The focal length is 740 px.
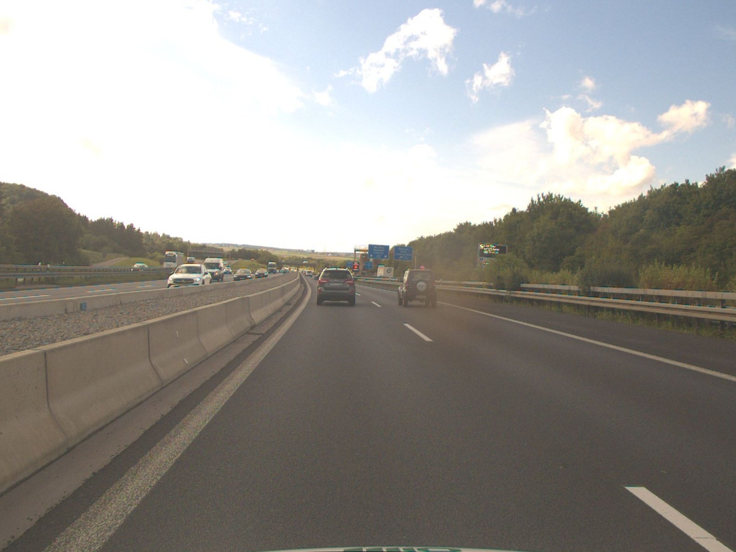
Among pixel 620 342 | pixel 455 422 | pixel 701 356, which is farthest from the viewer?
pixel 620 342

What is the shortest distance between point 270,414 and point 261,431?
2.80 ft

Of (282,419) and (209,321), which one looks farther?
(209,321)

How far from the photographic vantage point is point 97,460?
6.22 metres

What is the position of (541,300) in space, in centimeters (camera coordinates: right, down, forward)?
(925, 124, 3962)

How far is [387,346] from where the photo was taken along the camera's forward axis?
15722 millimetres

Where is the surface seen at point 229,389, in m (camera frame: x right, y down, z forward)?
(-1.83, 1.43, 9.81)

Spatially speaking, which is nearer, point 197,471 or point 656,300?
point 197,471

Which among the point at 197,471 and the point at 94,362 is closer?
the point at 197,471

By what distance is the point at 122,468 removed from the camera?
585cm

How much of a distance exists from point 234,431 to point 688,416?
492 centimetres

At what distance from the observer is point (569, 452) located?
656cm

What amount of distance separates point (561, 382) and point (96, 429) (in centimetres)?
644

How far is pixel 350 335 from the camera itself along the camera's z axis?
1832cm

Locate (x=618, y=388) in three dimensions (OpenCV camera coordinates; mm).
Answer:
(3447, 1478, 10273)

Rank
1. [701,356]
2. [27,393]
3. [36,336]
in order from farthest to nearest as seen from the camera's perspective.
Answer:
1. [701,356]
2. [36,336]
3. [27,393]

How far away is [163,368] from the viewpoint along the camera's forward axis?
1018cm

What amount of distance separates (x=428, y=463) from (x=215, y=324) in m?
9.71

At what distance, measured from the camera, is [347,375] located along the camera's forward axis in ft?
37.0

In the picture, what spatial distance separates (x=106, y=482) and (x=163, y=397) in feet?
13.4

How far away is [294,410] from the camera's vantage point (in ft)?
27.6

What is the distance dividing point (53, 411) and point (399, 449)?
301 centimetres

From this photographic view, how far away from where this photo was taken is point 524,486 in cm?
547
